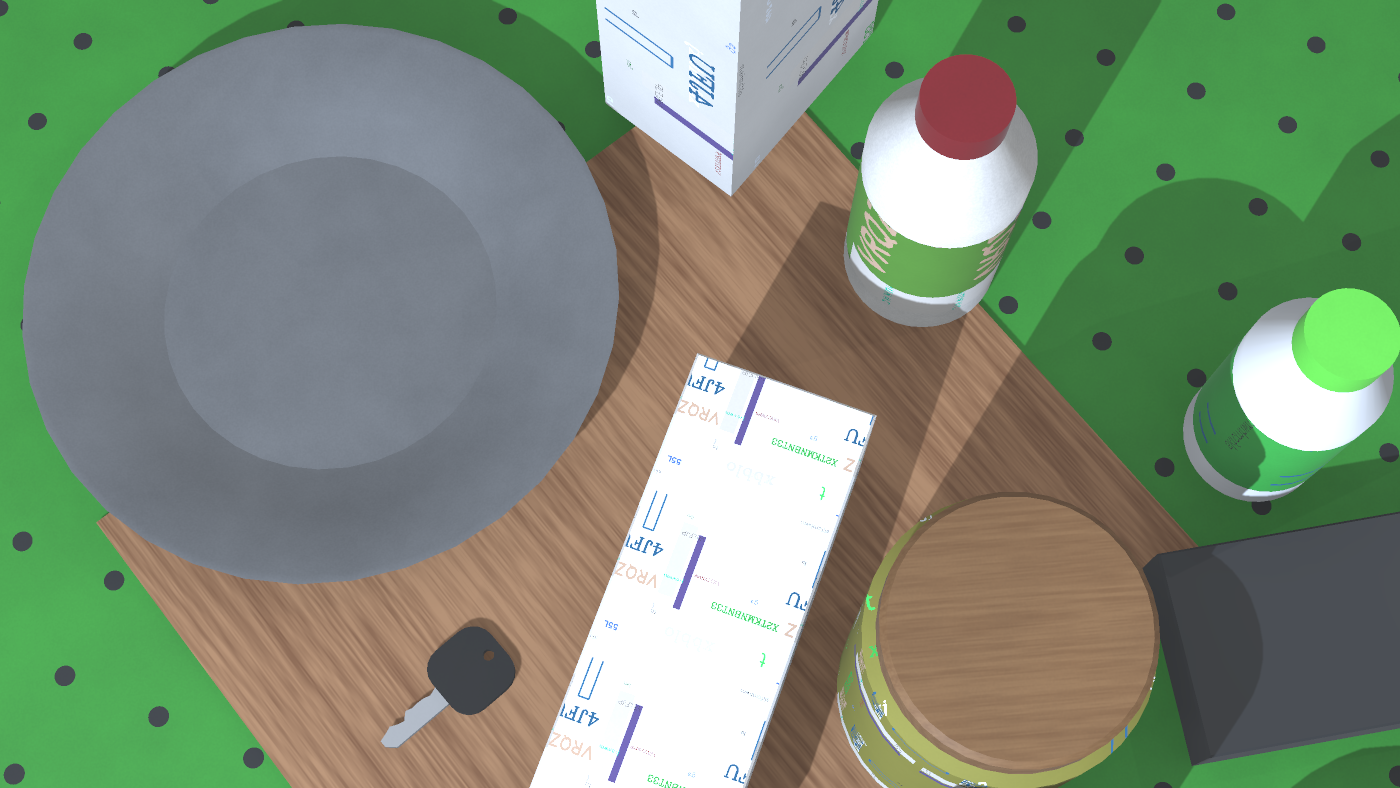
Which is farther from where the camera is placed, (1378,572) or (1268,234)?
(1268,234)

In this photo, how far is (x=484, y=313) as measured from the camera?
0.717m

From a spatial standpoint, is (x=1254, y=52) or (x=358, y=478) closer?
(x=358, y=478)

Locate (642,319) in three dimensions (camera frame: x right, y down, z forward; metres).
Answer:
(-0.021, -0.028, 0.721)

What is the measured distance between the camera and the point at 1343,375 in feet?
1.962

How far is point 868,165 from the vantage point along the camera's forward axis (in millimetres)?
638

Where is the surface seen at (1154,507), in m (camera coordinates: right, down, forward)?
(0.163, 0.041, 0.701)

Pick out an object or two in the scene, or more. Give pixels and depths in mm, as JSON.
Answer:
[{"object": "jar", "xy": [999, 648], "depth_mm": 556}, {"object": "key", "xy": [458, 681], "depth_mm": 678}]

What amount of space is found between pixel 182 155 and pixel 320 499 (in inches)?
5.65

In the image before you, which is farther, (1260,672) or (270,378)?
(270,378)

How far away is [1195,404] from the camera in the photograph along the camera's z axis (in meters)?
0.698

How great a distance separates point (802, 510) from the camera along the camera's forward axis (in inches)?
24.72

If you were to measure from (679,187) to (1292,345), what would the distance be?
0.782 feet

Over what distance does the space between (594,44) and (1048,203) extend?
185mm

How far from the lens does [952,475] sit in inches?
27.72

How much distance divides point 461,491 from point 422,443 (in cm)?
2.8

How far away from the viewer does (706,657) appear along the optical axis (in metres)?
0.614

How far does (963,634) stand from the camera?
0.557 meters
